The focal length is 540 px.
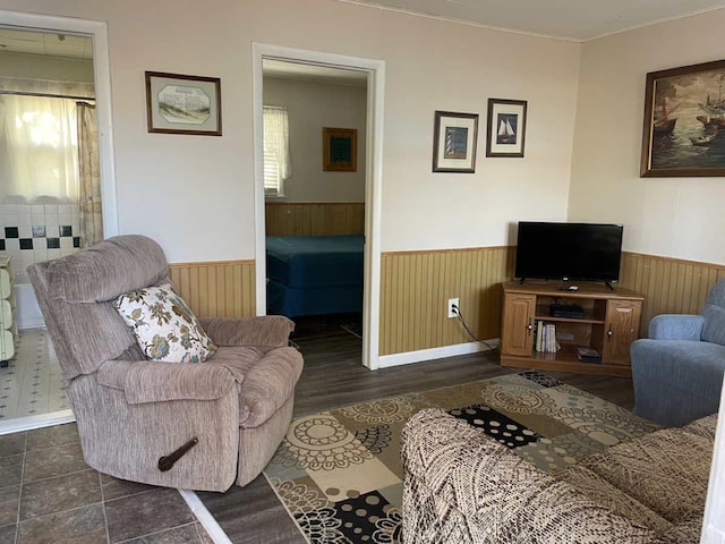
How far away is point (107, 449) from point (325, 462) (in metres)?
1.00

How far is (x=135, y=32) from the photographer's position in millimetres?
2959

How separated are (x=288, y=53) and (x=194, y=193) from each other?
106cm

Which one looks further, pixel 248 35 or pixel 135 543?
pixel 248 35

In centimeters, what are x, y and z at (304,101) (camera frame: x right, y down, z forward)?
(-74, -216, 681)

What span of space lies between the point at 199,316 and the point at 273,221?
3.57 m

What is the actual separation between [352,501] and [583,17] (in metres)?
3.46

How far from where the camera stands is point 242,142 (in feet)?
11.0

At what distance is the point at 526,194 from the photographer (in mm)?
4422

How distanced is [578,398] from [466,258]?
4.41ft

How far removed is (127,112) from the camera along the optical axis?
9.87 feet

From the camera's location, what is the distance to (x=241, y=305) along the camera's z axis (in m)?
3.50

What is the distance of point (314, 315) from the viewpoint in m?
5.19

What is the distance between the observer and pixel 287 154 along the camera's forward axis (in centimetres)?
673

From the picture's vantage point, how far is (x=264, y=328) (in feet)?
9.76

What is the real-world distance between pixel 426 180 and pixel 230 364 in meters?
2.09

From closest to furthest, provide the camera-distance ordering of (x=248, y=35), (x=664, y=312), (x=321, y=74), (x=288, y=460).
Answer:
(x=288, y=460) → (x=248, y=35) → (x=664, y=312) → (x=321, y=74)

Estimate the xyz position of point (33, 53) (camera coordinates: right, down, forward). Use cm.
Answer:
(-309, -205, 505)

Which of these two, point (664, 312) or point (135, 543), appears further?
point (664, 312)

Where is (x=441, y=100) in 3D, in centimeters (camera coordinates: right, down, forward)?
(58, -126, 396)

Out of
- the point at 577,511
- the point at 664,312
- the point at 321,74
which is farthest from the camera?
the point at 321,74

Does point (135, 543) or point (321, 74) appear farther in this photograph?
point (321, 74)

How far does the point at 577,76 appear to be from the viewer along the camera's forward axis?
4.44 meters
